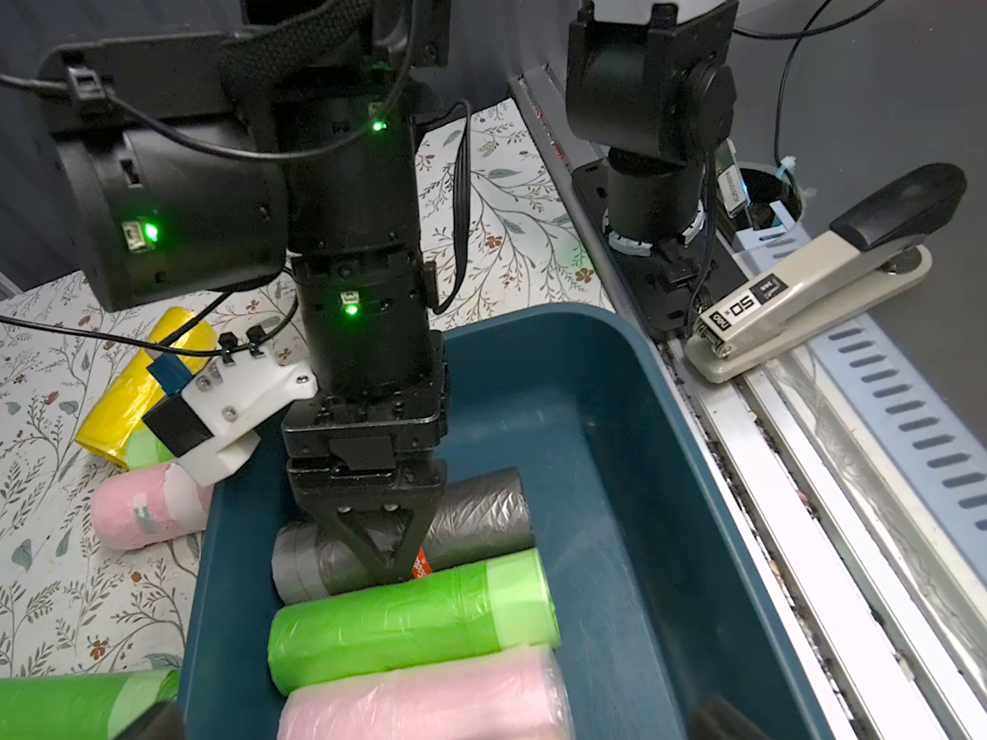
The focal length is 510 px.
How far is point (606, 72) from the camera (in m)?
0.286
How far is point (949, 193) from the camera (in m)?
0.266
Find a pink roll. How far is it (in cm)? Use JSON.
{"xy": [469, 718], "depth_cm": 20.8}
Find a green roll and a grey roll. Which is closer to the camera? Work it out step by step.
Green roll: at (479, 608), depth ≈ 24.0 cm
Grey roll: at (479, 523), depth ≈ 26.8 cm
Compare the depths: 24.0 < 26.8
Answer: green roll
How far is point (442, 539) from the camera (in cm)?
27.2
